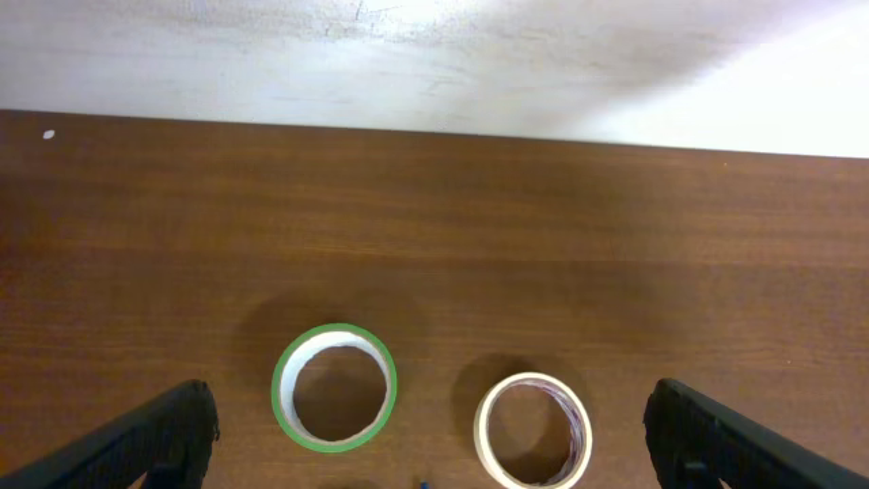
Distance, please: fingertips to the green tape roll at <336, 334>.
0.253 m
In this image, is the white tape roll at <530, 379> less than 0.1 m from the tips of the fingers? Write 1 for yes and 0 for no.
0
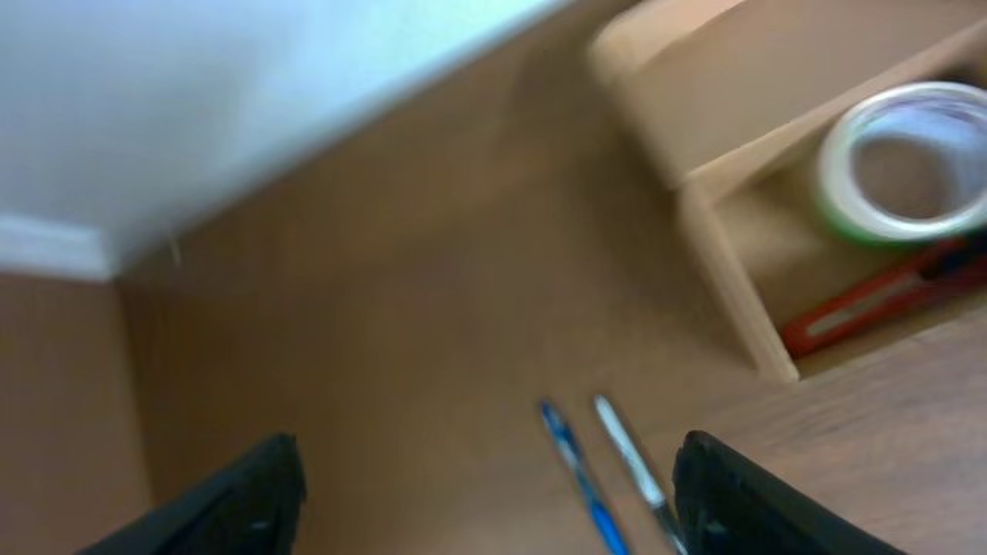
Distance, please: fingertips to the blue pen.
0.331 m
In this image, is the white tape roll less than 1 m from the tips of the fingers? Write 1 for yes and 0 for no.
1
